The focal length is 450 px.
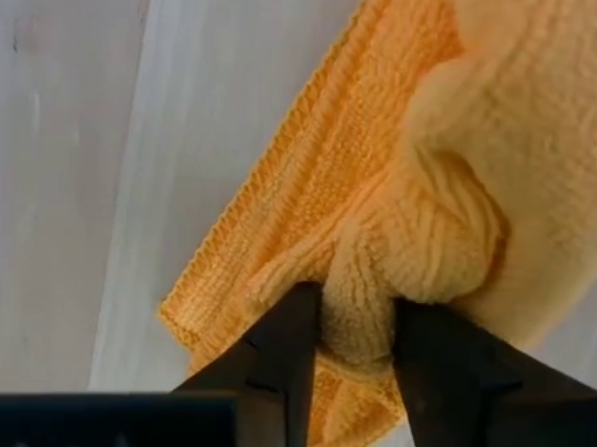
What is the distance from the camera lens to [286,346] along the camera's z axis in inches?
2.74

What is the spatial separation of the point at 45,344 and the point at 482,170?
0.12 metres

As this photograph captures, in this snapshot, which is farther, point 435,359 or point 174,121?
point 174,121

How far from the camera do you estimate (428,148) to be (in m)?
0.09

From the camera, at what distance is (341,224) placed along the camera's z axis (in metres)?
0.10

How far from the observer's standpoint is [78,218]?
0.359 ft

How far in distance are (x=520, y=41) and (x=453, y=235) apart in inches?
1.49

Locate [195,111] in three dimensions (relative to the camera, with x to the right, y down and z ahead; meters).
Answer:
(-0.023, -0.025, 0.100)

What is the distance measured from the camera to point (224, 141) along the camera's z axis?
0.10m

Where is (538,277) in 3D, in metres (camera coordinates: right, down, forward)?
(0.049, 0.011, 0.089)

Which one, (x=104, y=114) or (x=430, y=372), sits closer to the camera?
(x=430, y=372)

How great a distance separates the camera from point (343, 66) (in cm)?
9.8

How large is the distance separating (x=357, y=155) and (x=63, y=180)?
70 millimetres

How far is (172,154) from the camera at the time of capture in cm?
10.3

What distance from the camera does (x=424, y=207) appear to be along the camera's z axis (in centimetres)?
9.2

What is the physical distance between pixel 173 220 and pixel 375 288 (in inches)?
1.99

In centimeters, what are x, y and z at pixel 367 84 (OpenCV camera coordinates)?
(1.5, -3.1, 9.8)

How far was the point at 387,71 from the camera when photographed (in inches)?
3.79

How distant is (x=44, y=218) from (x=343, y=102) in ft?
0.26

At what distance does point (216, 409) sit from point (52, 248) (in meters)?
0.10

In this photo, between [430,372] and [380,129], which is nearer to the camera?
[430,372]
